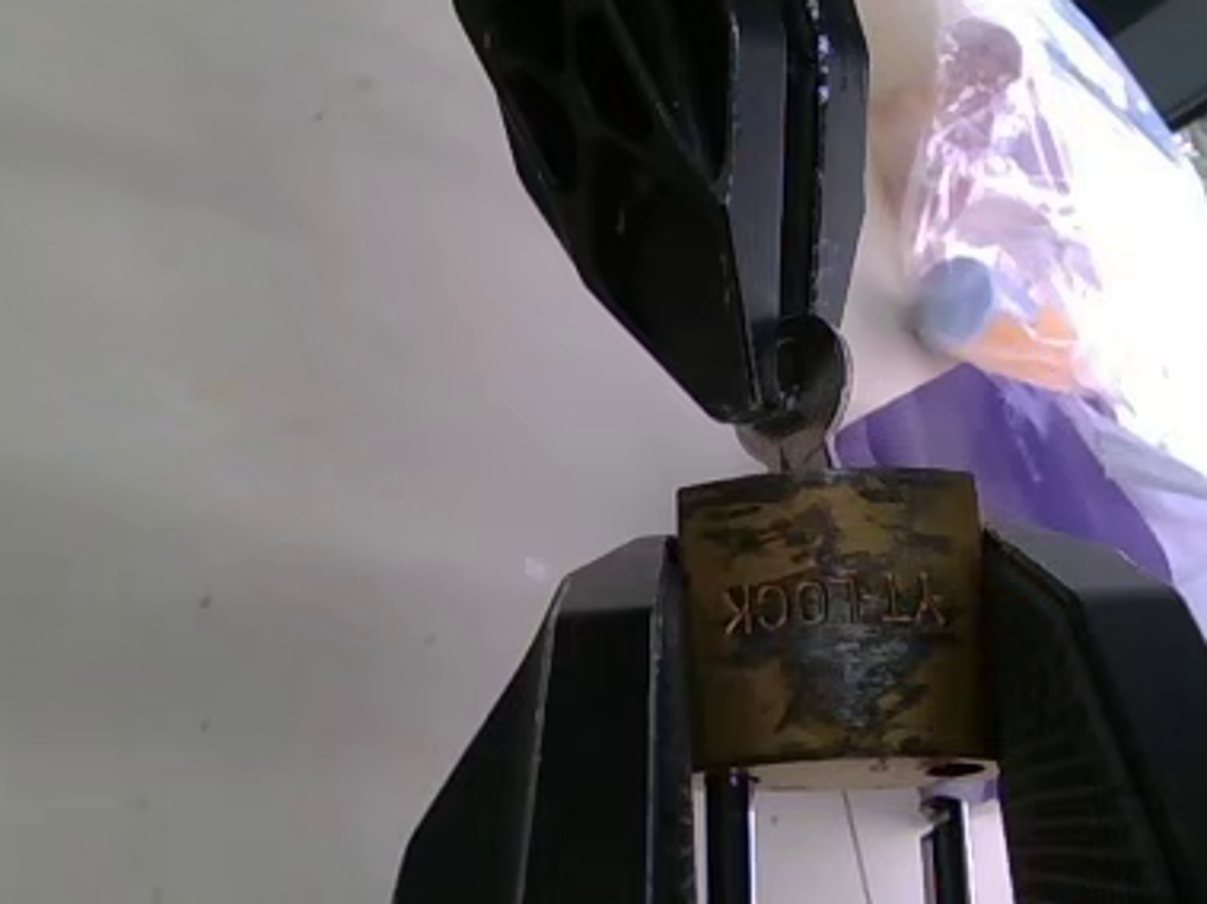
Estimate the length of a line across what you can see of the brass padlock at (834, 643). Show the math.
Real span ≈ 2.1 cm
Endpoints: (827, 474), (840, 757)
Span in the image = √((840 - 827)² + (757 - 474)²) = 283 px
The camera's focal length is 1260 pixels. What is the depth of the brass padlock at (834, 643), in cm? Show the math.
Distance = focal length · real span / span in the image = 1260 · 2.1 / 283 = 9.3 cm
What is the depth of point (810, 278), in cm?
10.7
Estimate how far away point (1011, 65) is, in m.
0.447
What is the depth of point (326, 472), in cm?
25.6
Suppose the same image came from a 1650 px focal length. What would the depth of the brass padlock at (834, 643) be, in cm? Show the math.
Distance = focal length · real span / span in the image = 1650 · 2.1 / 283 = 12.2 cm
